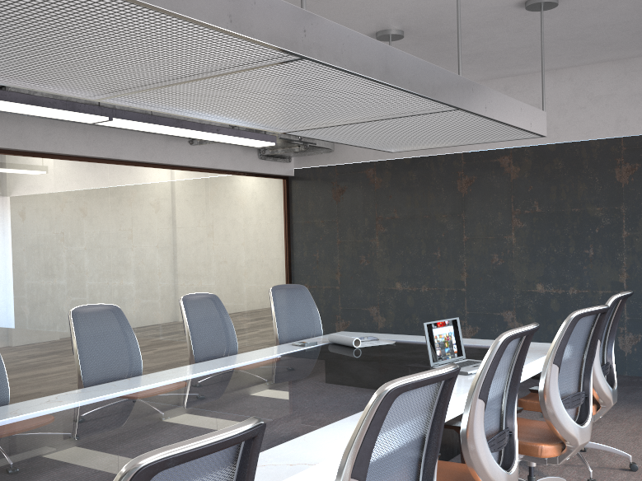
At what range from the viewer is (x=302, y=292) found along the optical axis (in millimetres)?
6232

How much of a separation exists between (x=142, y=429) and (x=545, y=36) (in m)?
5.39

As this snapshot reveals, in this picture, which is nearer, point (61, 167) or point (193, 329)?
point (193, 329)

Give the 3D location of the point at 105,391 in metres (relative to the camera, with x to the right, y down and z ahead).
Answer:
(-1.16, 0.81, 3.89)

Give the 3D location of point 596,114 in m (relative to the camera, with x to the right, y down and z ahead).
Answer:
(2.97, -1.35, 7.97)

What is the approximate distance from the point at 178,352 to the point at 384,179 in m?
3.38

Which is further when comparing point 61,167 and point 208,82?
point 61,167

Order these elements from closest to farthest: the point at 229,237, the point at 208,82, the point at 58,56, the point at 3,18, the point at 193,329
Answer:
the point at 3,18
the point at 58,56
the point at 208,82
the point at 193,329
the point at 229,237

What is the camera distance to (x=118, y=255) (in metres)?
7.73

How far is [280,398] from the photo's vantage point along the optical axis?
11.9 feet

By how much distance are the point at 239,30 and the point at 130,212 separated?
5.50 meters

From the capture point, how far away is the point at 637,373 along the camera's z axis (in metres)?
7.76

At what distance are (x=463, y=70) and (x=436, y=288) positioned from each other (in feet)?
8.67

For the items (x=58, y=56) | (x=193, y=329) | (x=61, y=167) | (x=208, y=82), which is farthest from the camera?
(x=61, y=167)

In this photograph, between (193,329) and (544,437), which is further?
(193,329)

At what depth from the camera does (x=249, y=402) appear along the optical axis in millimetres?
3560

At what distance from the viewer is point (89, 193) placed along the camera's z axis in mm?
7438

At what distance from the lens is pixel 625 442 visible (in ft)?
17.4

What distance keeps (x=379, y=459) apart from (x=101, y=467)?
1.06m

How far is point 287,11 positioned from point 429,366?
94.3 inches

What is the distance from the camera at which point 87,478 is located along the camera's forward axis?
244 centimetres

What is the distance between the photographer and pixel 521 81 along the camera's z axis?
8423 millimetres

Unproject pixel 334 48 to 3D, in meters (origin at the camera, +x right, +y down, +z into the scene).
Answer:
(0.06, -0.84, 3.23)
